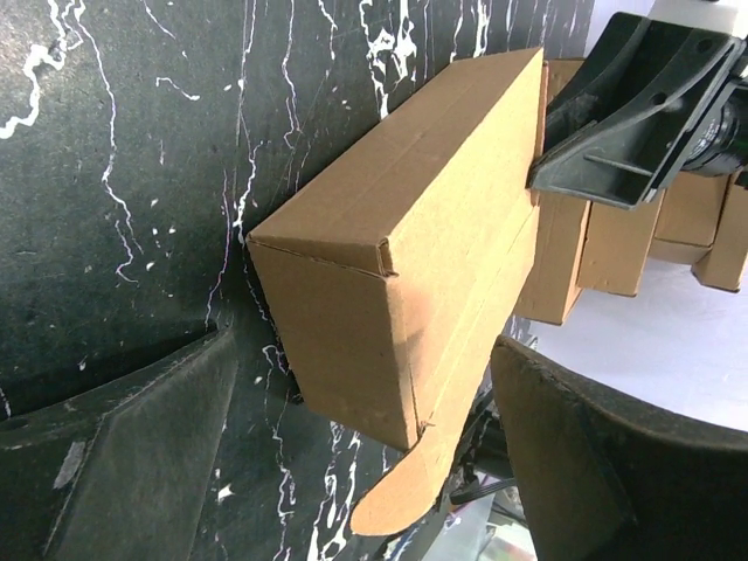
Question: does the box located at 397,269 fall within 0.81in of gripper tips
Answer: nope

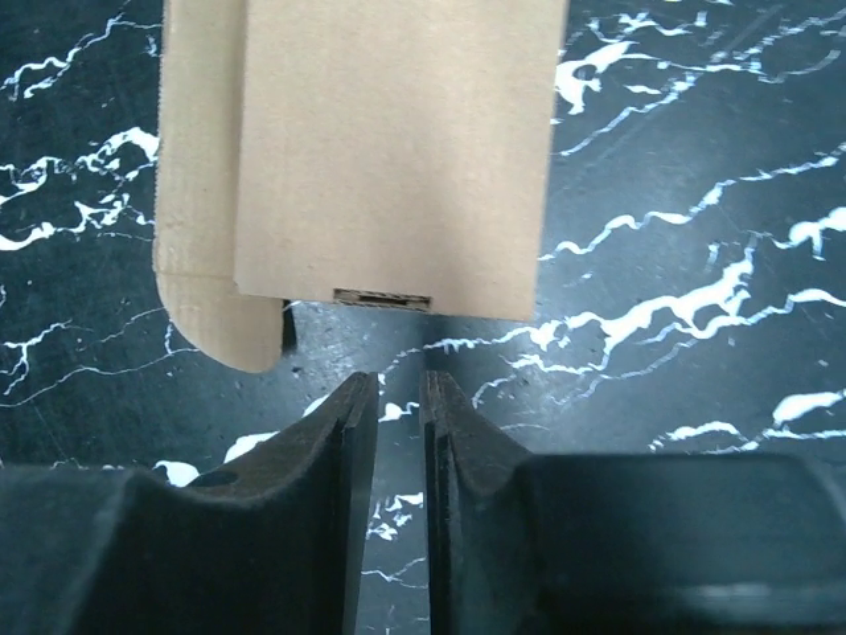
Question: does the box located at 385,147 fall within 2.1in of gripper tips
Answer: nope

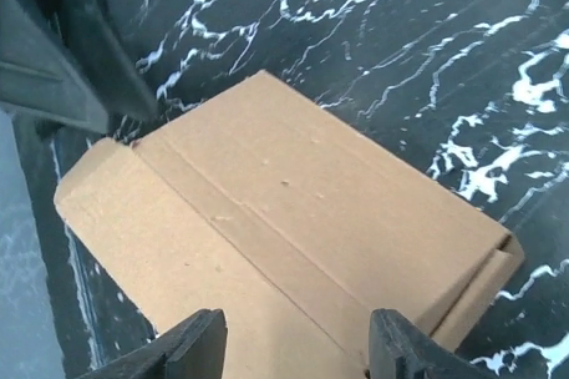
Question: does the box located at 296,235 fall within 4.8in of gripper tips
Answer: yep

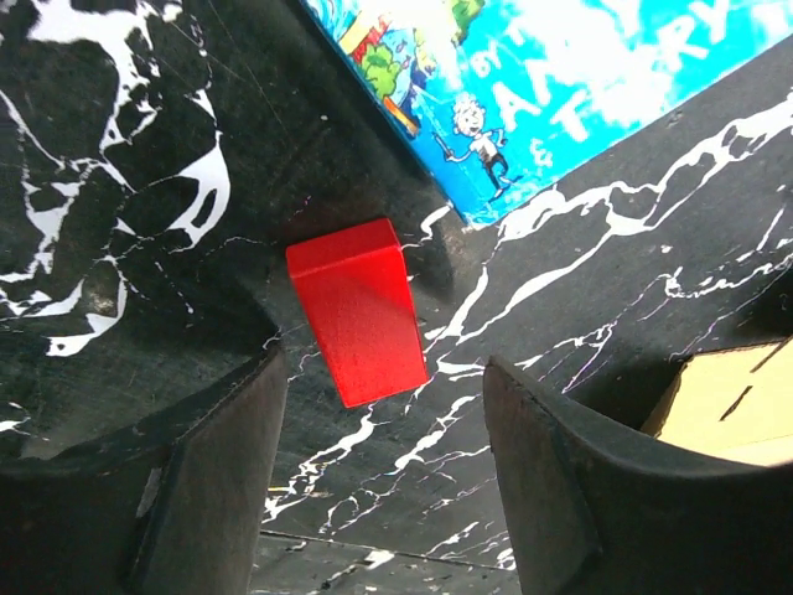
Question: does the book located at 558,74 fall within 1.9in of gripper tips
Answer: nope

